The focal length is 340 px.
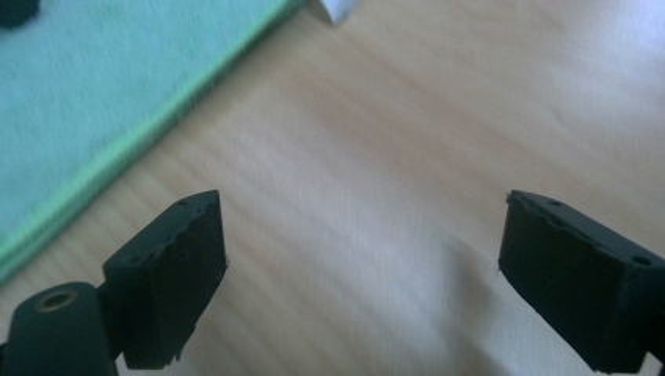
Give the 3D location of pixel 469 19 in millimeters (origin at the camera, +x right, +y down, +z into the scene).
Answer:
(69, -85, 169)

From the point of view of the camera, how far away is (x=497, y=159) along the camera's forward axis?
0.440 ft

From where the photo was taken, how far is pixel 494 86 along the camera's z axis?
0.150 meters

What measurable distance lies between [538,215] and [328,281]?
0.067m

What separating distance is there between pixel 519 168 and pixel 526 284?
62mm

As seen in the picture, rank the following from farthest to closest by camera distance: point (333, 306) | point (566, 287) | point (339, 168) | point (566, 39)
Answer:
1. point (566, 39)
2. point (339, 168)
3. point (333, 306)
4. point (566, 287)

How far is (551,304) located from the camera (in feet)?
0.256

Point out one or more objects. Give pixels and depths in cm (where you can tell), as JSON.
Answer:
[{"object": "white tag", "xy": [336, 8]}, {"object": "towel", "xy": [101, 94], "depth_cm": 15.7}]

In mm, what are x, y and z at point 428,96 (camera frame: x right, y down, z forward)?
(43, -41, 149)

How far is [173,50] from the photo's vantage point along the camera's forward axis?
167 mm

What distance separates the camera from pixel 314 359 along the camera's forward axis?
0.106m

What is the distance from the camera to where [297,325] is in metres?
0.111

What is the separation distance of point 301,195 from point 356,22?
0.325ft

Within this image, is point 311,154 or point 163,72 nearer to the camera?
point 311,154

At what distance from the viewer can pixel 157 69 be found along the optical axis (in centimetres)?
16.2

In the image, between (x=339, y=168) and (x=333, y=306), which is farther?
(x=339, y=168)

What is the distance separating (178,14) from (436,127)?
0.145 m

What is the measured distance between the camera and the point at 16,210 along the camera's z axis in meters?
0.133
